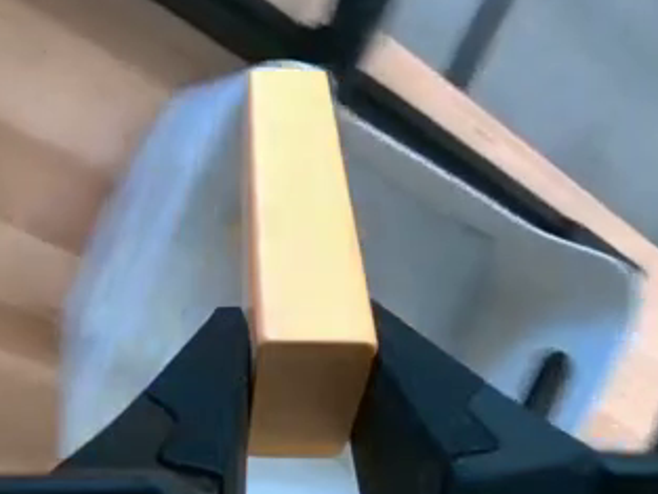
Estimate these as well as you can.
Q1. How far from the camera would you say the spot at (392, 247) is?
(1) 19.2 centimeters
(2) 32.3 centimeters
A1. (2) 32.3 centimeters

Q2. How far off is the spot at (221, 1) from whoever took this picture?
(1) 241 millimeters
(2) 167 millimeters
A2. (1) 241 millimeters

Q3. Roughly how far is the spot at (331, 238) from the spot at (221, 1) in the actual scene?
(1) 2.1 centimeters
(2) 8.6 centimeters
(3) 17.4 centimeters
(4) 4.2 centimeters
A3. (3) 17.4 centimeters

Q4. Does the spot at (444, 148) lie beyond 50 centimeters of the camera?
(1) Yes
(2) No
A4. (2) No

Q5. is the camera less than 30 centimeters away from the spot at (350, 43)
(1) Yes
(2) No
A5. (1) Yes

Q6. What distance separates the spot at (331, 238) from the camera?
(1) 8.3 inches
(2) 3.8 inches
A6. (2) 3.8 inches

